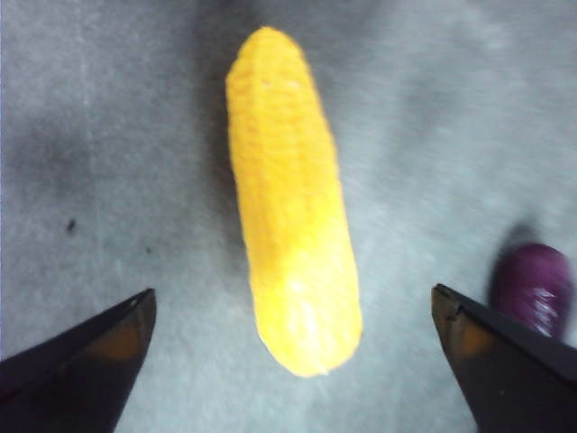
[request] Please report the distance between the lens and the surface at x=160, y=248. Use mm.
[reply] 168 millimeters
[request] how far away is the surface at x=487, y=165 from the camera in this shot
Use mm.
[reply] 238 millimeters
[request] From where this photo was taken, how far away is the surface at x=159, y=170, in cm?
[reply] 16.2 centimeters
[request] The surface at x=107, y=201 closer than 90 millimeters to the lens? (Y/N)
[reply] N
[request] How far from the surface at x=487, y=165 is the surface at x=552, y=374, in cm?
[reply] 17.9 centimeters
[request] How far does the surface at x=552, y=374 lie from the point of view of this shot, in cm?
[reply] 8.1 centimeters
